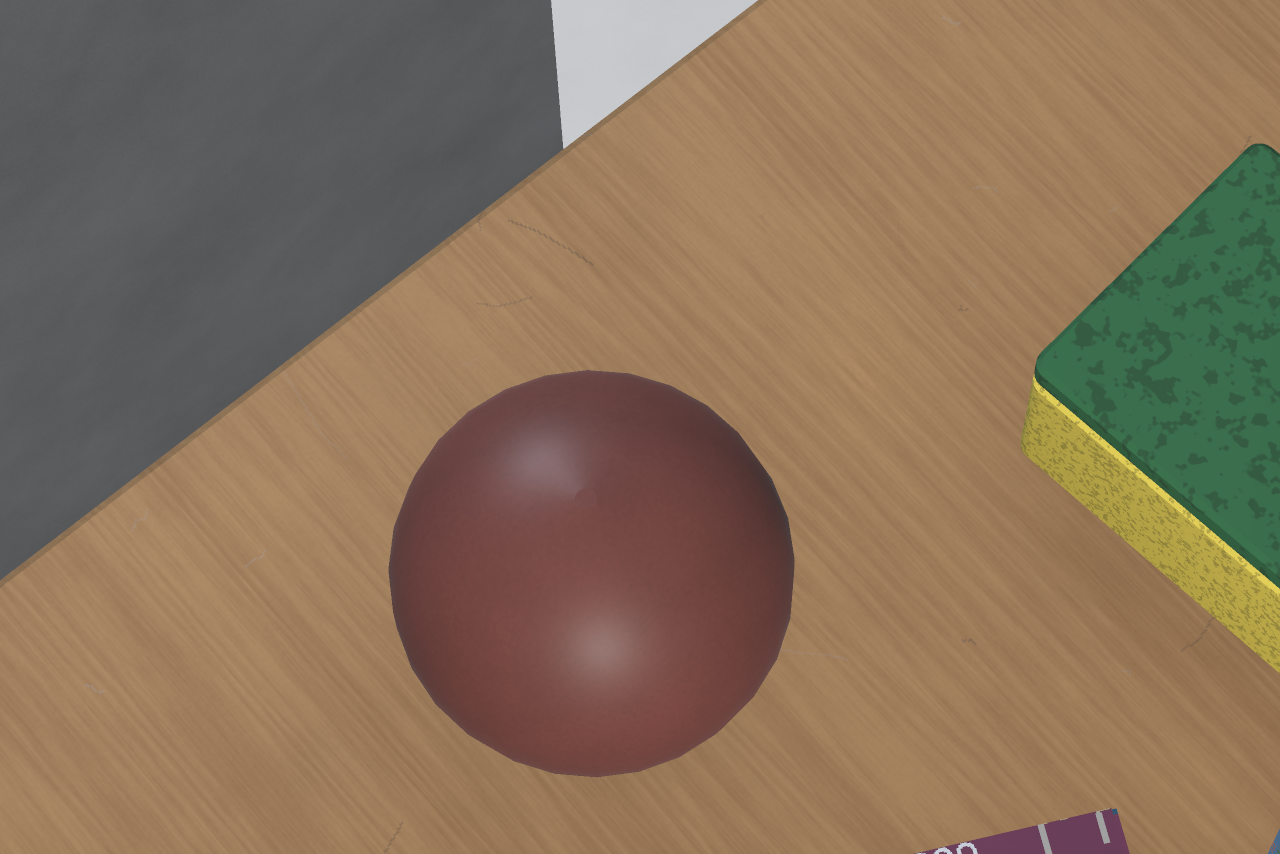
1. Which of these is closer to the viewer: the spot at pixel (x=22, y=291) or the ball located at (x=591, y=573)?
The ball located at (x=591, y=573).
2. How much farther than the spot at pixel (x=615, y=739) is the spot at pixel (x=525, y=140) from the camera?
0.678m.
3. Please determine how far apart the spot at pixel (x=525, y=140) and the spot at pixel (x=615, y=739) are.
0.694m.
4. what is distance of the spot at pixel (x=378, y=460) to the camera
0.669m.
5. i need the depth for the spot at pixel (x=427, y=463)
0.616m.
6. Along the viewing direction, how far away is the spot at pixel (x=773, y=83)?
0.696m.
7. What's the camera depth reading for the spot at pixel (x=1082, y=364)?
0.631m.
